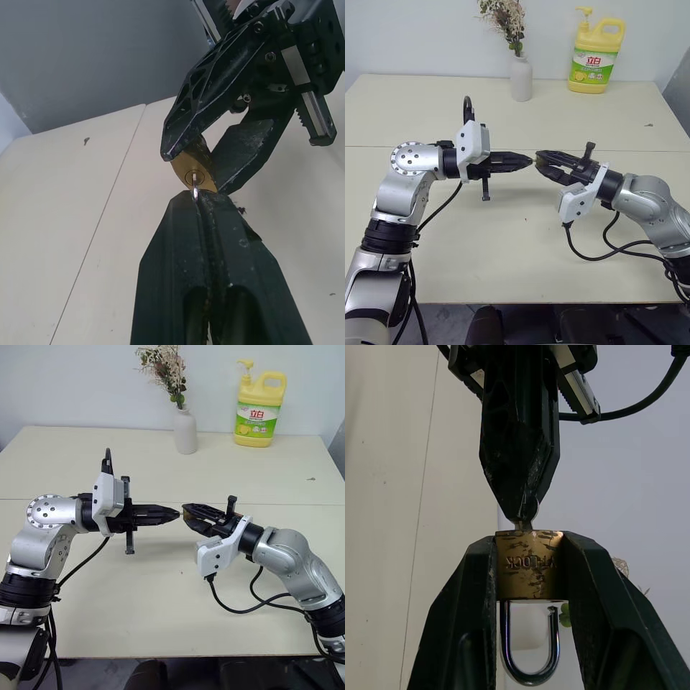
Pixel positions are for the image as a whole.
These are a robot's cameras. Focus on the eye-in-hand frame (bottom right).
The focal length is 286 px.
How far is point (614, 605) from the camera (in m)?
0.062
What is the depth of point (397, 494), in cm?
31.9
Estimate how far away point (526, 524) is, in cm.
10.3
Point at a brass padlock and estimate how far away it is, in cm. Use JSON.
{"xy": [530, 575], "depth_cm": 9.1}
